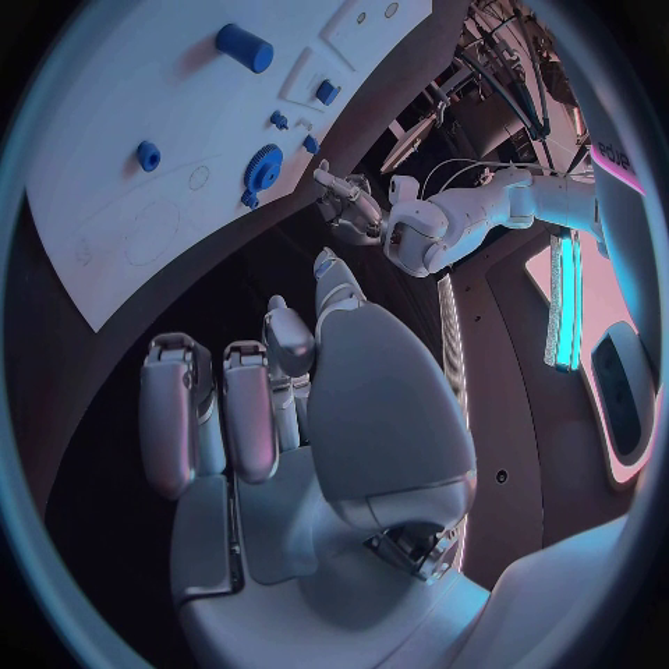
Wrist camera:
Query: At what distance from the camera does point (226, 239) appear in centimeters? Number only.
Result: 29
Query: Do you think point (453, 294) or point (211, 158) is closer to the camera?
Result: point (211, 158)
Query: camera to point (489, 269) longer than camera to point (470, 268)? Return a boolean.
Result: False
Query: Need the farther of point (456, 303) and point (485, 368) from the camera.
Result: point (456, 303)
